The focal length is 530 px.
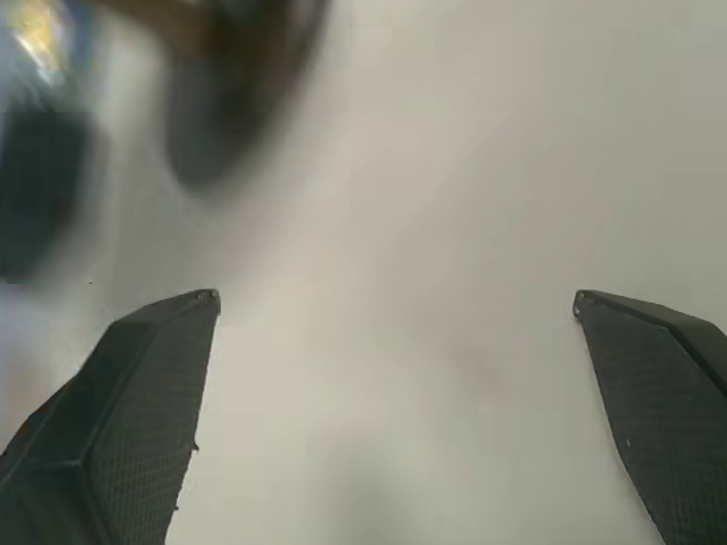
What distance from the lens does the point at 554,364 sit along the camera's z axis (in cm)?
9.8

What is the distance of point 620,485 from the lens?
8.9 centimetres

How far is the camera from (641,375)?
0.081 meters

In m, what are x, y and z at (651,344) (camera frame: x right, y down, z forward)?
(0.043, 0.011, 0.079)

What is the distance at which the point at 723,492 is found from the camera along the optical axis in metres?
0.066

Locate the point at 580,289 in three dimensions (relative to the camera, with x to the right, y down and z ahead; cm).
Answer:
(4.1, 0.3, 10.1)

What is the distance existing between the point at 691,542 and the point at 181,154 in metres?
0.256

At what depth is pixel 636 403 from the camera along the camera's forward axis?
83 millimetres

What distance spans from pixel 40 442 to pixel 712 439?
80 millimetres

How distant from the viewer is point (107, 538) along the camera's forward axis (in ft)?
0.197

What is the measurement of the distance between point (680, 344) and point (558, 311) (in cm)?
3.0

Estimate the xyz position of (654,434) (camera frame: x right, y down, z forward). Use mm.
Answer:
(43, 24, 79)

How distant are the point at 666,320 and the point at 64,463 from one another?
3.16 inches

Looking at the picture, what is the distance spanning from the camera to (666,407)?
76 mm

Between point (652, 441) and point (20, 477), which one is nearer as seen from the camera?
point (20, 477)

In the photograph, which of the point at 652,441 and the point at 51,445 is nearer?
the point at 51,445

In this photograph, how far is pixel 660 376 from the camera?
77 millimetres

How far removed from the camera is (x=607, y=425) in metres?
0.092

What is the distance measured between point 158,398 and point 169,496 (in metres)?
0.015

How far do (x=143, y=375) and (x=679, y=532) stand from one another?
7.6 centimetres
